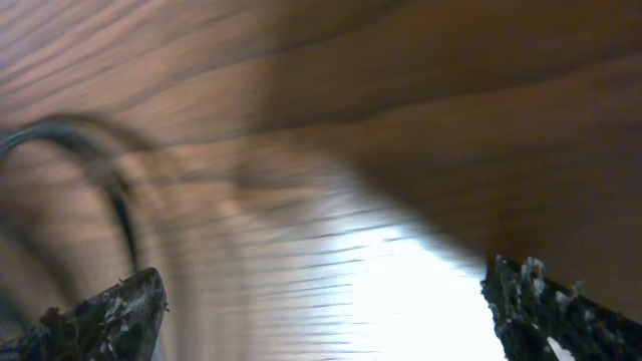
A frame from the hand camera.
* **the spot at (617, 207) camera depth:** 8 cm
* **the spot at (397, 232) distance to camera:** 10 cm
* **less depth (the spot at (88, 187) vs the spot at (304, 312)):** the spot at (304, 312)
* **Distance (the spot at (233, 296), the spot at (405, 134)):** 9 cm
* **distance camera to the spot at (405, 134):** 10 cm
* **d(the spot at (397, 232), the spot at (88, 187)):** 14 cm
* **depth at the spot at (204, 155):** 12 cm
